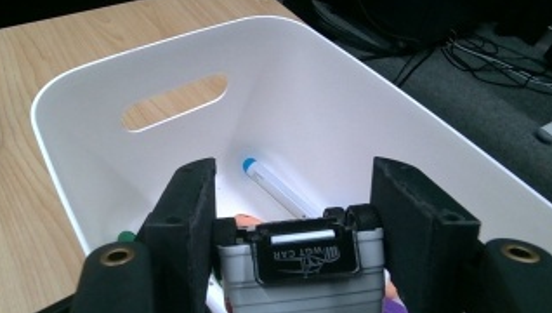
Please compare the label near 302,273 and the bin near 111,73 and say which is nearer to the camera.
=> the label
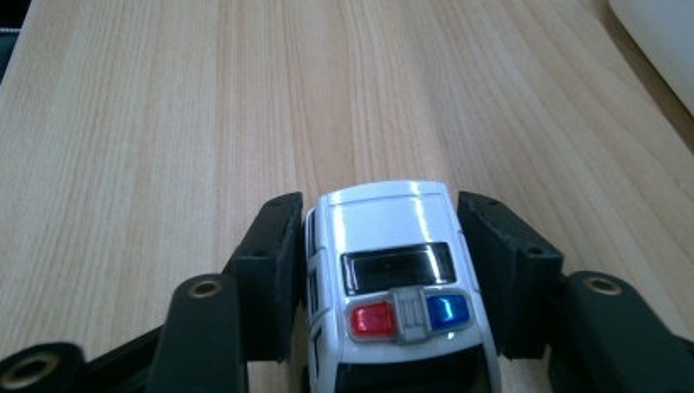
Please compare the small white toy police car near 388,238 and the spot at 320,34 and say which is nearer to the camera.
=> the small white toy police car near 388,238
